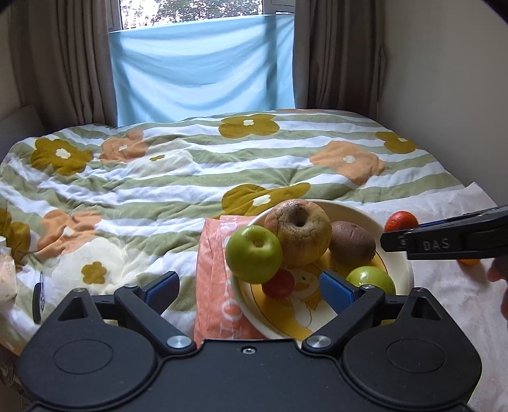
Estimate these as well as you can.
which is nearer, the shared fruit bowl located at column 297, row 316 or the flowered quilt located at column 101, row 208 shared fruit bowl
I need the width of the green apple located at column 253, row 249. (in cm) 5.1
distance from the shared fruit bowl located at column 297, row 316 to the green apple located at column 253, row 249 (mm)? 87
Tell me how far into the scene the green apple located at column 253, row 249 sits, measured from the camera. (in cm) 19.7
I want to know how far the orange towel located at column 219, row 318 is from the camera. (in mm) 215
